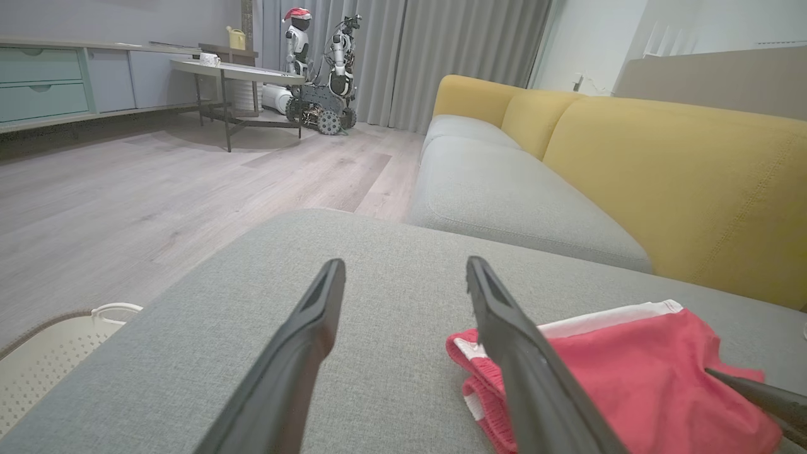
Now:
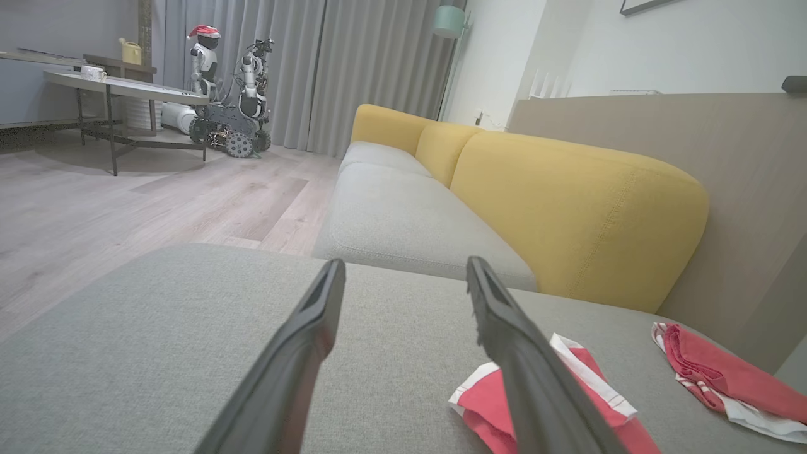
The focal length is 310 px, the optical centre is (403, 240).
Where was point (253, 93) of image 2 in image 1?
[342, 71]
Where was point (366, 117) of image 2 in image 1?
[450, 89]
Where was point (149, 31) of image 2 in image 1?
[250, 17]
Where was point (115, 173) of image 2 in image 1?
[228, 149]
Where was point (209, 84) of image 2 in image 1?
[302, 65]
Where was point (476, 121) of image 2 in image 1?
[575, 86]
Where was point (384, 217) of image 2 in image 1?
[480, 189]
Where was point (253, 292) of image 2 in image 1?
[374, 253]
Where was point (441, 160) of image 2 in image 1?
[532, 131]
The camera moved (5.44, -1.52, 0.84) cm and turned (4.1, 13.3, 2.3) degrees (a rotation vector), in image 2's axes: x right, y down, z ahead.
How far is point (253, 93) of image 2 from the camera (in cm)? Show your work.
In image 1: (342, 71)
Lens distortion: small
Without the rotation = (342, 71) rotated by (-4.1, -13.3, -2.3) degrees = (259, 91)
Parallax in x = 259 - 253 = 6 px, too small to triangulate
Depth by eye ≈ 249.7 cm
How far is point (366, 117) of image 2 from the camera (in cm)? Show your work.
In image 1: (450, 89)
Lens distortion: small
Without the rotation = (450, 89) rotated by (-4.1, -13.3, -2.3) degrees = (372, 116)
Parallax in x = 372 - 366 = 6 px, too small to triangulate
Depth by eye ≈ 276.6 cm
